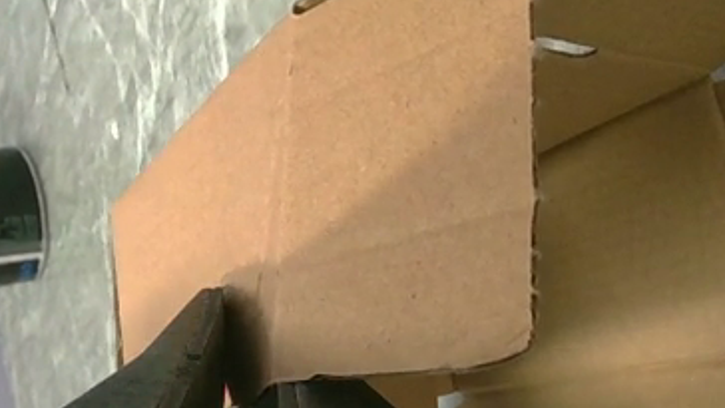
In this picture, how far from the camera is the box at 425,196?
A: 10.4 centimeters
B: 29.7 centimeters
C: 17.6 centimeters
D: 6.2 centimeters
A
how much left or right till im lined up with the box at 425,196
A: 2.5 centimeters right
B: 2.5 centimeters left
A
